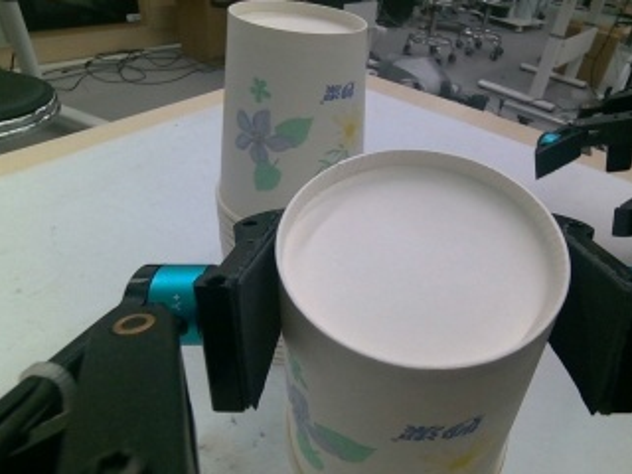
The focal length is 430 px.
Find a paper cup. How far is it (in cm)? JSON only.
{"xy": [295, 78], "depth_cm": 15.2}
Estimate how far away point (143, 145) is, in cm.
41.0
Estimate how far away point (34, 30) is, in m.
2.079
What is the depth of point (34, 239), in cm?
29.1
